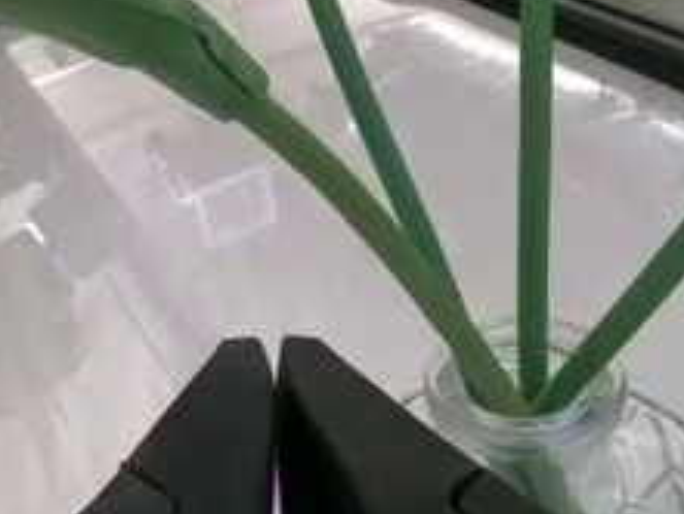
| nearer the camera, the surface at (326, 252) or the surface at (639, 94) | The surface at (326, 252) |
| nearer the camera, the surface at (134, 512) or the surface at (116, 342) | The surface at (134, 512) |
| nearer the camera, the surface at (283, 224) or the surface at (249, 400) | The surface at (249, 400) |
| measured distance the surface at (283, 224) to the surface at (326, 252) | 1.2 inches |
